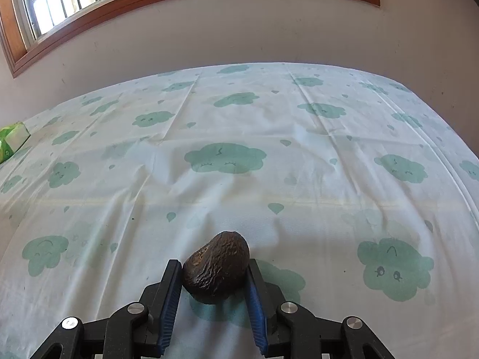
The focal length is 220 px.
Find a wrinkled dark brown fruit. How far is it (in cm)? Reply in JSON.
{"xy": [214, 270], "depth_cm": 9.9}
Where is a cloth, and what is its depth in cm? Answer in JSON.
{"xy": [357, 200], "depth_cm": 14.7}
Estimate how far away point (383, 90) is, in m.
0.295
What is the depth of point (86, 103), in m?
0.447
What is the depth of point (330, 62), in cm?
52.8
